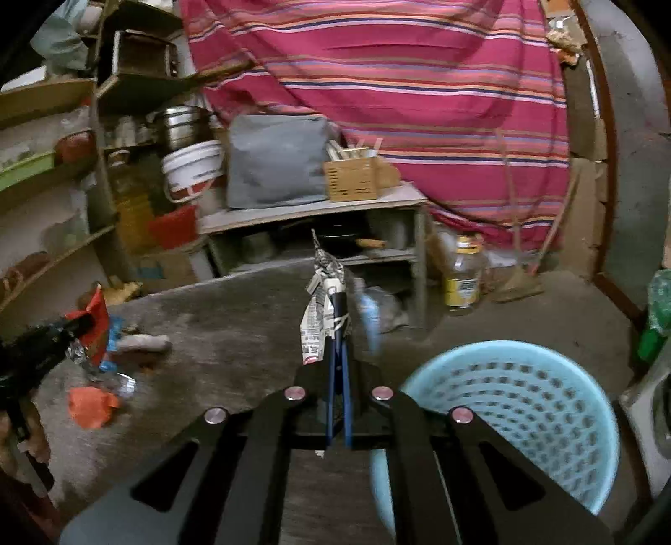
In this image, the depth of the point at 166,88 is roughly 80.1 cm.
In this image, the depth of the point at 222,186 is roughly 103.0 cm.
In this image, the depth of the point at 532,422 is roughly 22.8 cm.
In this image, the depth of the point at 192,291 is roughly 50.4 cm.
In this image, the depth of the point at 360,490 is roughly 14.7 cm.
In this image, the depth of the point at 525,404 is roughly 23.8 cm.
